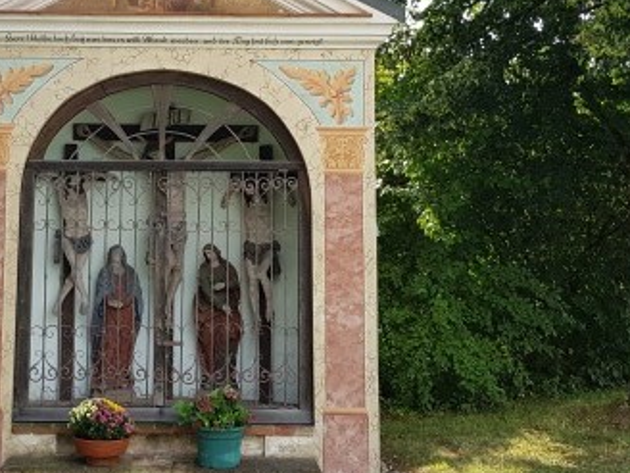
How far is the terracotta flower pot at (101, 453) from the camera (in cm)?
672.3
